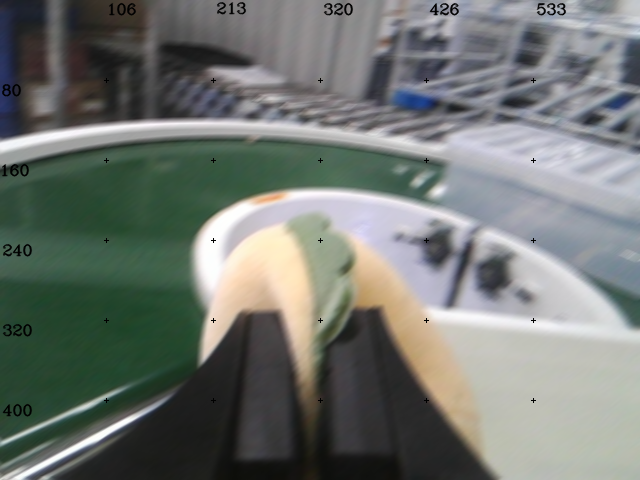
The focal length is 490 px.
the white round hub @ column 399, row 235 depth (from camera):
102.8 cm
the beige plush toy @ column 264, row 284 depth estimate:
12.3 cm
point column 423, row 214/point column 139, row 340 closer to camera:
point column 139, row 340
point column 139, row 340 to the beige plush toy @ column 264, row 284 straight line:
52.7 cm
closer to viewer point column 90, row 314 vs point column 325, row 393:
point column 325, row 393
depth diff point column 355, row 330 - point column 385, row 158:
-135.1 cm
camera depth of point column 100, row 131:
122.3 cm
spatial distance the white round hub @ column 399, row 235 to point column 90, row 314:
61.6 cm
